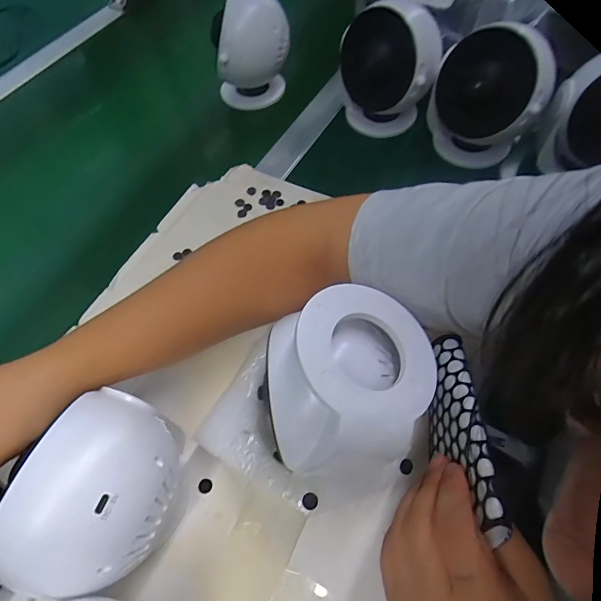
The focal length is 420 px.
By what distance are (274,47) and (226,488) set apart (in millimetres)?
476

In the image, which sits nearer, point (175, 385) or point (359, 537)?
point (359, 537)

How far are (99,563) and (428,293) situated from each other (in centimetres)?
23.0

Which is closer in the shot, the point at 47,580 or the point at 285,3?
the point at 47,580

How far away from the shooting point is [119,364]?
0.27 metres

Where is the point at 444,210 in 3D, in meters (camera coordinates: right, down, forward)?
(0.085, -0.053, 0.245)

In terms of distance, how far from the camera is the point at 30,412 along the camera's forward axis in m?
0.24

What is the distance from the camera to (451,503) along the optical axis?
206 millimetres

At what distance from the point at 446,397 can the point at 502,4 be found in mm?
484

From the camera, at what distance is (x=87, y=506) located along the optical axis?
22.3 cm

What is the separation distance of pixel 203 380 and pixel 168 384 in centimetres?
2.9

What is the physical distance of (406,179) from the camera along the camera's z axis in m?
0.59

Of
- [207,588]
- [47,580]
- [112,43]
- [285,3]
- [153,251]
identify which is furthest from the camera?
[285,3]

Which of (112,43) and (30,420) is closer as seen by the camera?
(30,420)

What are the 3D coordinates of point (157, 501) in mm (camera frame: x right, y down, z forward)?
(-93, 131, 271)

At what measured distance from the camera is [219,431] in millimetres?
297

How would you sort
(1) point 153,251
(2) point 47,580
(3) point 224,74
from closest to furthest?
(2) point 47,580 → (1) point 153,251 → (3) point 224,74

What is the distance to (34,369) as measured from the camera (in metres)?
0.25

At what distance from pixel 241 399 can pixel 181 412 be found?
8.1 centimetres

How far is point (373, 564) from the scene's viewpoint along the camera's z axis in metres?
0.28

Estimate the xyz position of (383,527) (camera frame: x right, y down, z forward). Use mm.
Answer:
(56, 155, 283)

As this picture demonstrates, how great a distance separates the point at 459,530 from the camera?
0.20 meters

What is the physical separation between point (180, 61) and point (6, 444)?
0.96 m
